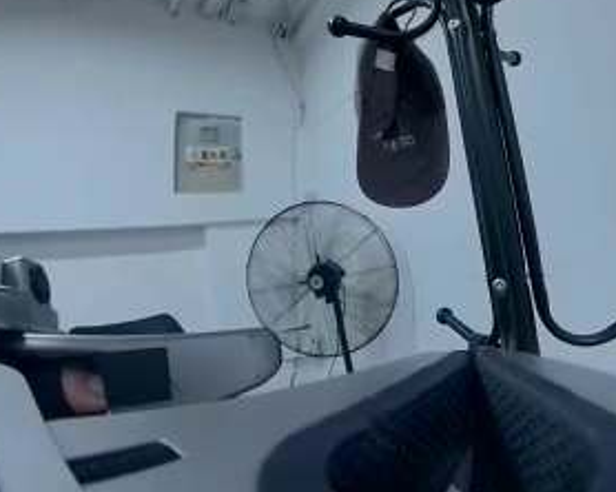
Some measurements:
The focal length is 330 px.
the spot at (422, 346) camera distance:
166 cm
d(the spot at (244, 229), the spot at (364, 131)):
225 cm
the spot at (244, 229) depth:
265 cm
distance camera to the spot at (289, 295):
195 cm
